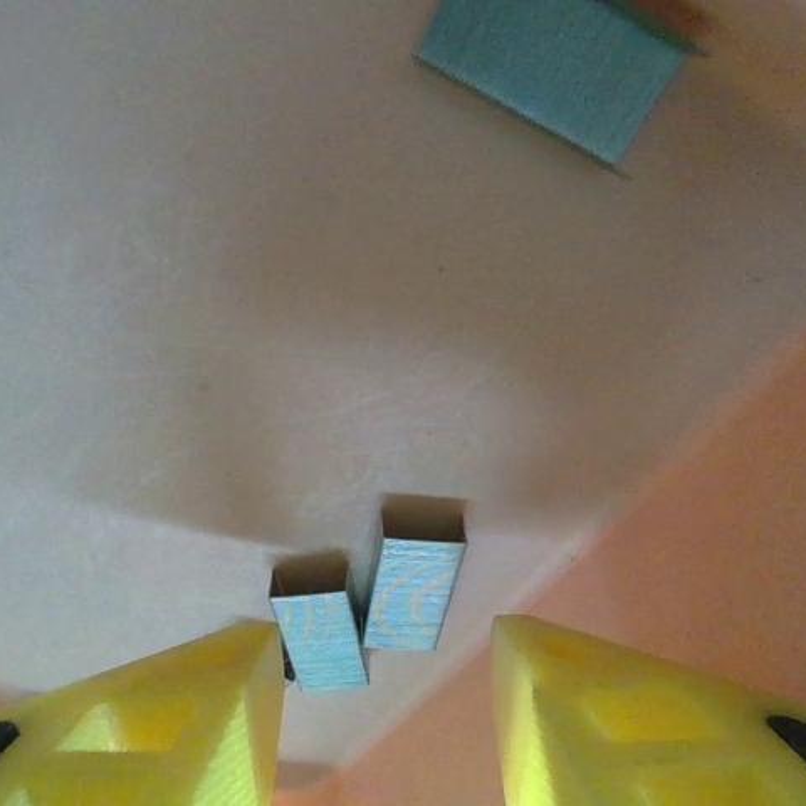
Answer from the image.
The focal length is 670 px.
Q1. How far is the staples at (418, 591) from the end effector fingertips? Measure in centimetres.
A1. The gap is 1.1 centimetres.

